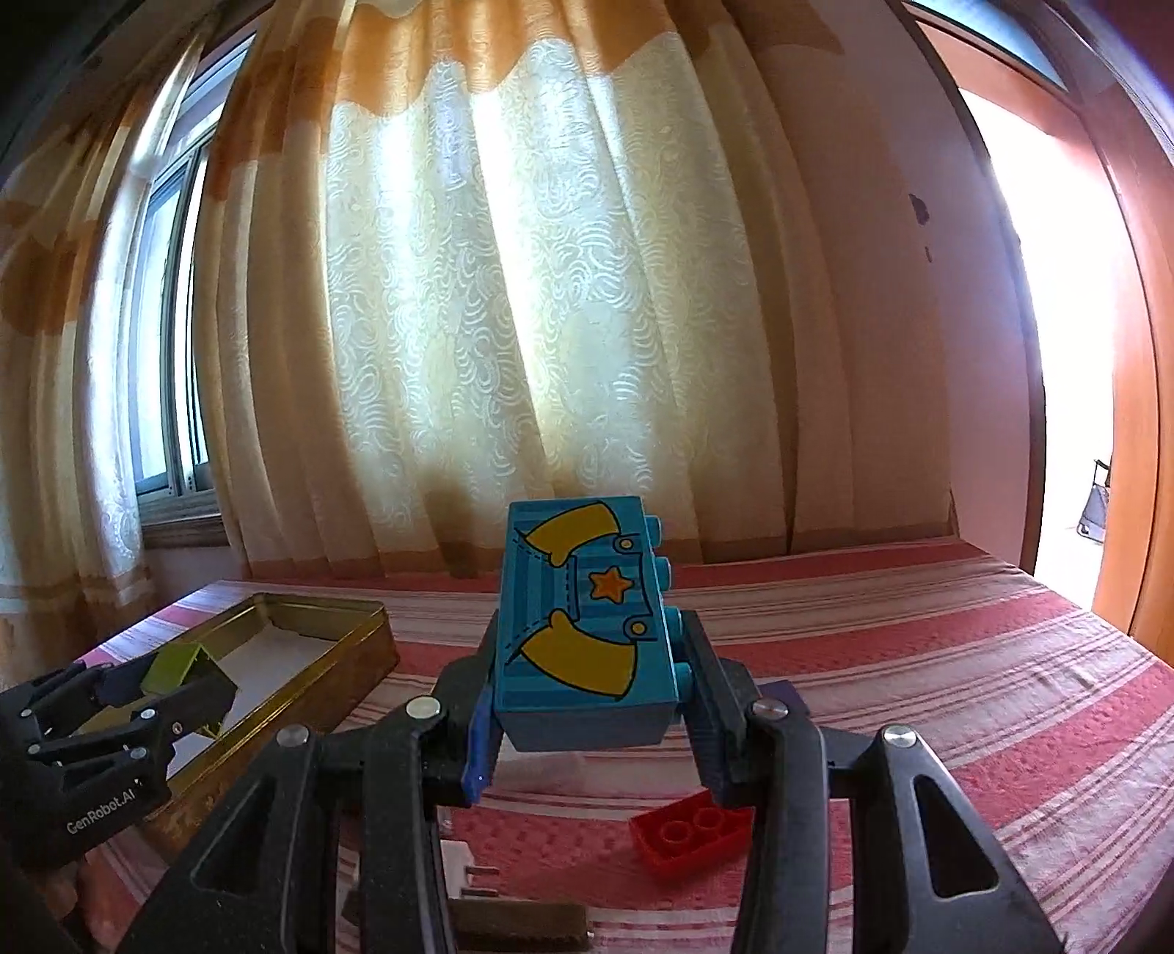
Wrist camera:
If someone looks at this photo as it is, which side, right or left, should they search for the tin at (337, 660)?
left
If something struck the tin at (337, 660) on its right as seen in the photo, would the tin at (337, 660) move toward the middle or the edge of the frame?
the edge
